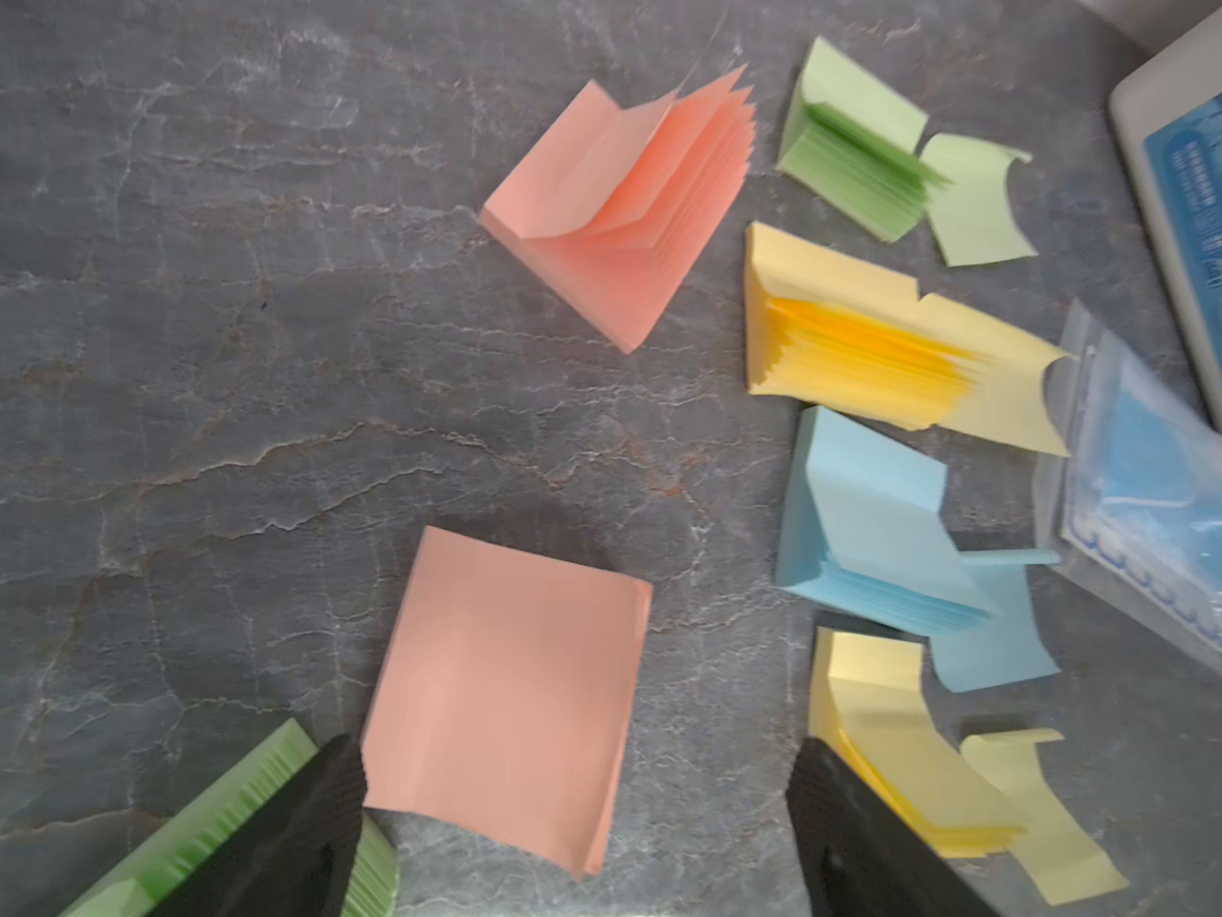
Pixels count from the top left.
In a mirror-image copy of this photo, is the curled yellow page @ [1068, 865] to the left or right of the pink page @ [506, 686]? -> Left
Is the curled yellow page @ [1068, 865] closer to the image's left edge than to its right edge? -> No
